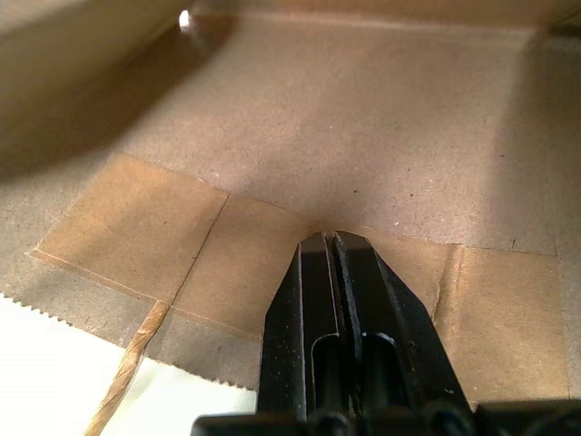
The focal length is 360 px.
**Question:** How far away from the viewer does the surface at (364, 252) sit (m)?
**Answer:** 0.08 metres

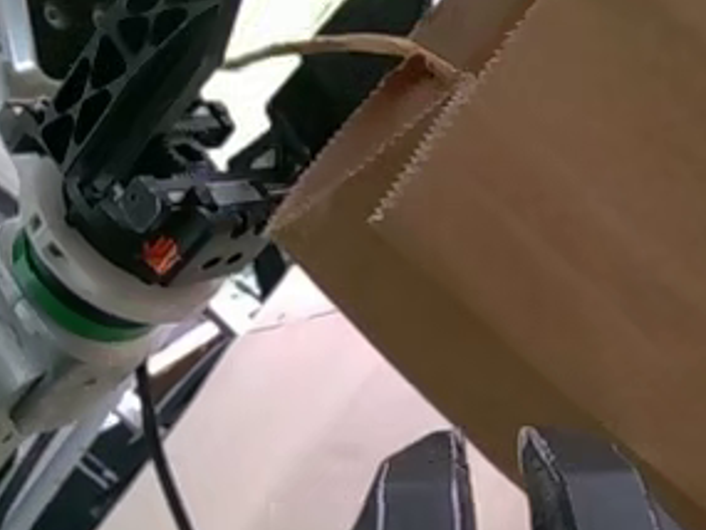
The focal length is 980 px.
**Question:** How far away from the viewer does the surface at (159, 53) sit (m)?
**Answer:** 0.22 metres

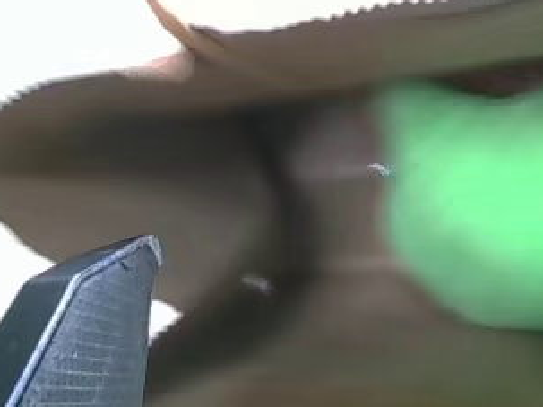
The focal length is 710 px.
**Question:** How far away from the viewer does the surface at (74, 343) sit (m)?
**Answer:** 0.08 metres

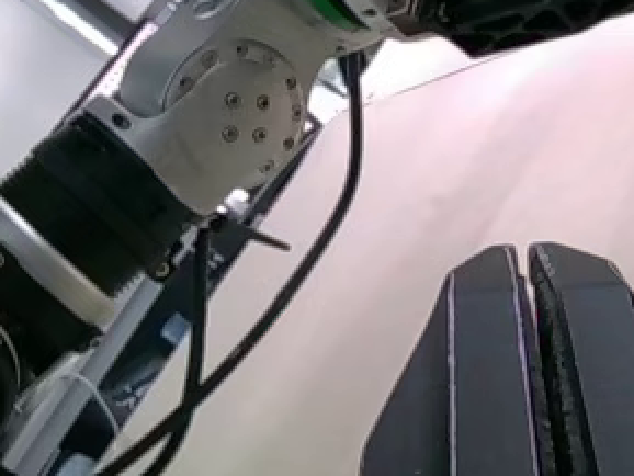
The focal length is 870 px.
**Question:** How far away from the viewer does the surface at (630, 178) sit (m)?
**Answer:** 0.34 metres

